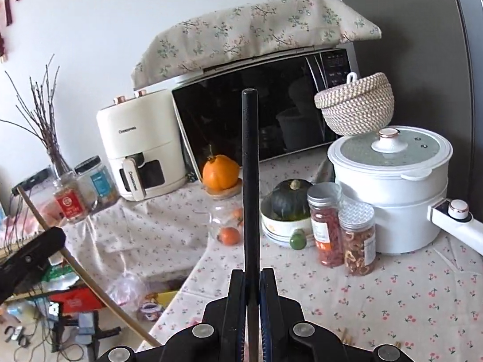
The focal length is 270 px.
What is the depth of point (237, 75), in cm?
57.9
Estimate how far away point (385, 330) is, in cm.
33.6
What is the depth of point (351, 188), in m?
0.429
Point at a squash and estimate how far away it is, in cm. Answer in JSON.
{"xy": [287, 198], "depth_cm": 54.2}
